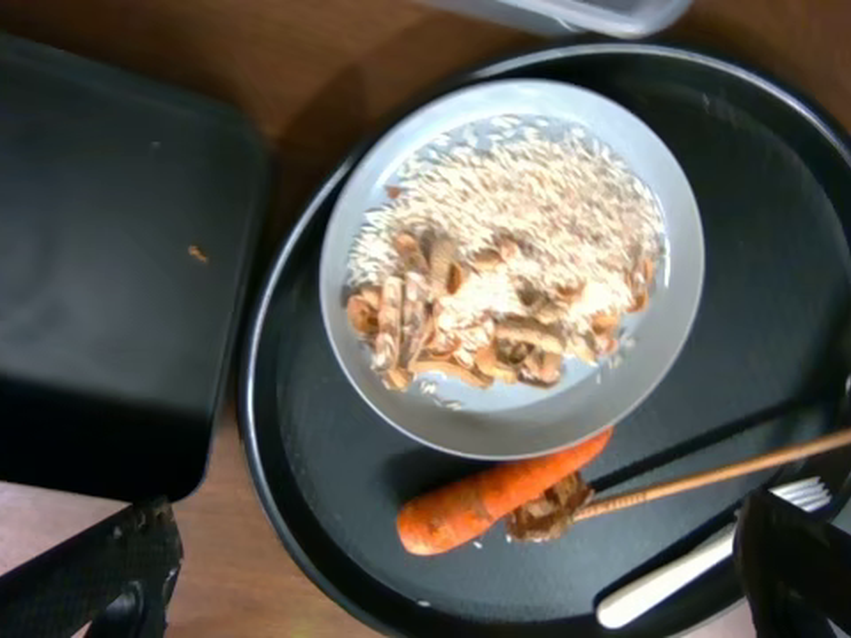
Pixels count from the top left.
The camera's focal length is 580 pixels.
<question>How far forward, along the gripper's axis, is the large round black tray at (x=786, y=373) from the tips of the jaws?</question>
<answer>Roughly 21.8 cm ahead of the tips.</answer>
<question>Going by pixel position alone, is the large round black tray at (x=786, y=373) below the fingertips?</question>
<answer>No.</answer>
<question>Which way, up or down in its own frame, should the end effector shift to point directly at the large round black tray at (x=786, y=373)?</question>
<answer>Move the gripper down.</answer>
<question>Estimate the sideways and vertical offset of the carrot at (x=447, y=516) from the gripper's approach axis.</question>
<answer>Move the gripper 0.7 cm left and 15.7 cm down.</answer>
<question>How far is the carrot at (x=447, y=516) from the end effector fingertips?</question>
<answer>Looks like 22.3 cm.</answer>
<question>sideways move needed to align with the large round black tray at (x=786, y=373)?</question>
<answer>Looks like 19.1 cm right.</answer>
